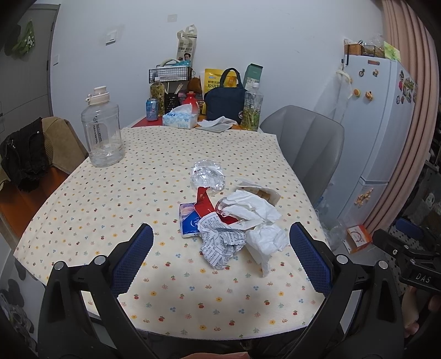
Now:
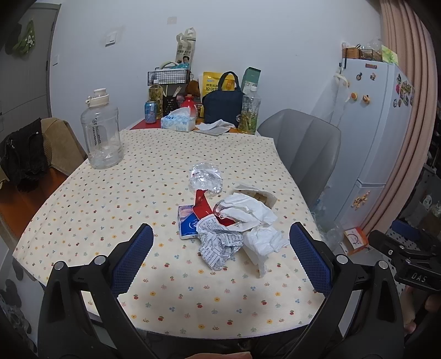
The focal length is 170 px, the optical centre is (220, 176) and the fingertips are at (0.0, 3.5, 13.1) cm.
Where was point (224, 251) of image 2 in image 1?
[226, 250]
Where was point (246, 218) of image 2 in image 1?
[249, 215]
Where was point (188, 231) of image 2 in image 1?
[190, 229]
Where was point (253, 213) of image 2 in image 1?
[256, 211]
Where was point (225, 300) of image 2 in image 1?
[227, 300]
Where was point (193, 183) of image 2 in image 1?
[195, 180]
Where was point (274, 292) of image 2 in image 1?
[278, 292]
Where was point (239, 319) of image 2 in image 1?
[241, 319]
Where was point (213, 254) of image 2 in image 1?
[215, 253]
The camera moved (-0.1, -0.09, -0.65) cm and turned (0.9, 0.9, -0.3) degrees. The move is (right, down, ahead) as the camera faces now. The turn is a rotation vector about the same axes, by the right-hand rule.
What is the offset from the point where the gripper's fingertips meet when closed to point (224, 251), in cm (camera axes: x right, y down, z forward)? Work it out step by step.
Match in image 1: (226, 250)
Lens distortion: small
Corrected for the turn = (226, 250) rotated by (-0.9, -0.9, 0.3) degrees = (223, 253)
Disparity in y = 253 - 251 = 2 px, too small to triangulate
Estimated depth: about 21.9 cm
Right of the camera: about 0.6 cm
Down from the camera: about 10.3 cm
From the fingertips = (right, down, depth) - fingertips = (0.6, 10.3, 21.9) - (0.0, 3.5, 13.1) = (0.6, 6.8, 8.8) cm
If I closed now, would that point be between the fingertips? no
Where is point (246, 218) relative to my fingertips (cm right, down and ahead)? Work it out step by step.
Match in image 1: (249, 215)
Lens distortion: small
Corrected for the turn = (249, 215) rotated by (-0.9, -0.9, 0.3) degrees = (246, 218)
Disparity in x = 246 - 246 = 0 px, too small to triangulate
Estimated depth: about 26.2 cm
Right of the camera: about 4.2 cm
Down from the camera: about 6.5 cm
From the fingertips = (right, down, depth) - fingertips = (4.2, 6.5, 26.2) - (0.0, 3.5, 13.1) = (4.2, 3.0, 13.1) cm
If I closed now, would that point be between the fingertips? no
